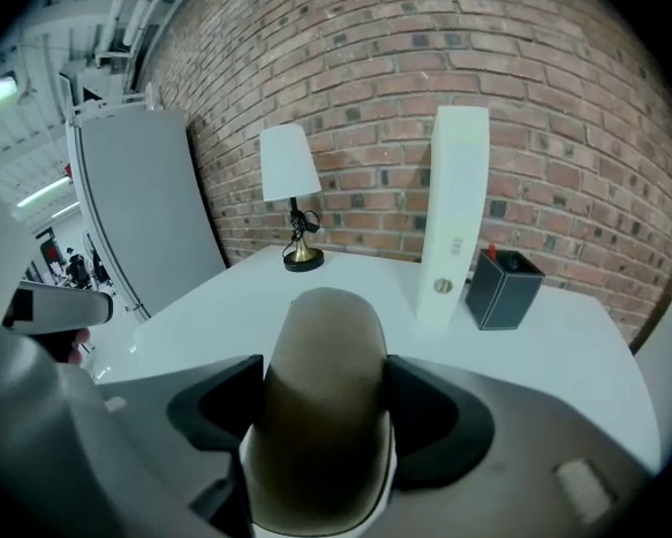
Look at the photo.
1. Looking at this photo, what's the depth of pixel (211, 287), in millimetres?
469 mm
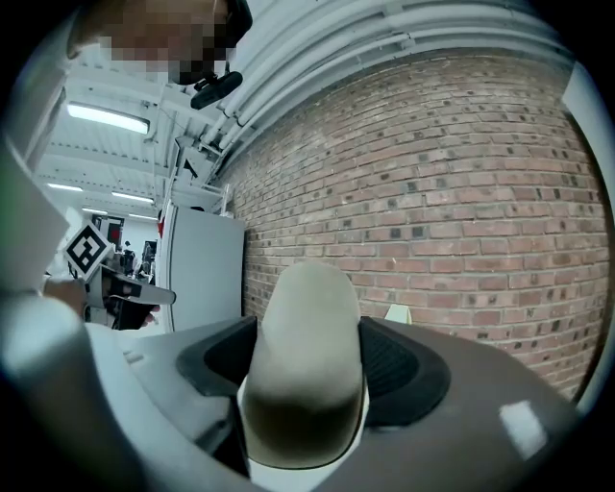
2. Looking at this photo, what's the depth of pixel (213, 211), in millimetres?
1792 mm
